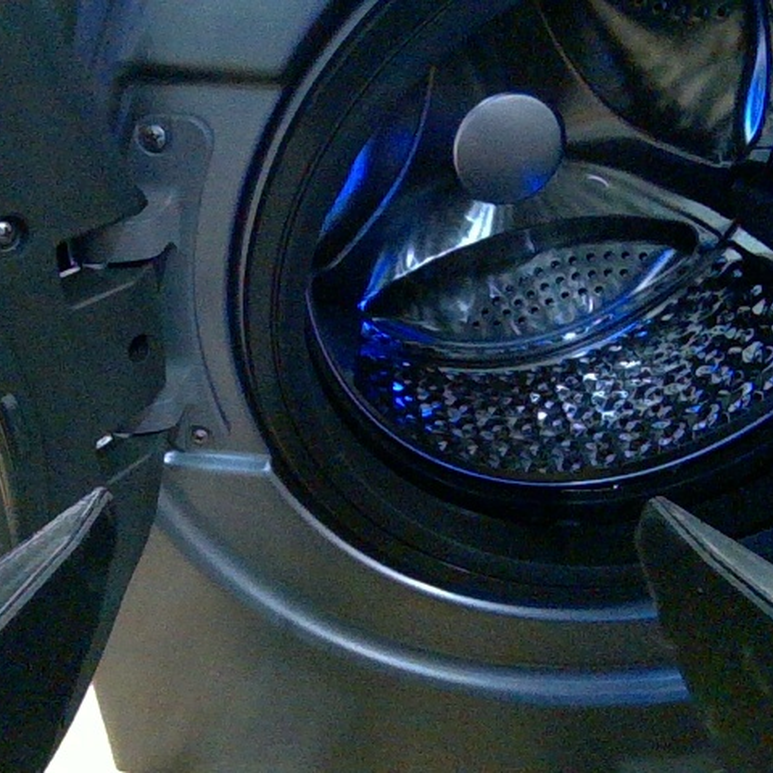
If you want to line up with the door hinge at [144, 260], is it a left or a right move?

left

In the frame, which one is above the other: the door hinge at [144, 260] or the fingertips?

In the frame, the door hinge at [144, 260] is above the fingertips.

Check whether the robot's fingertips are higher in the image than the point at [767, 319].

No.

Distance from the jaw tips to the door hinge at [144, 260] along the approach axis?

Roughly 0.154 m ahead of the tips.

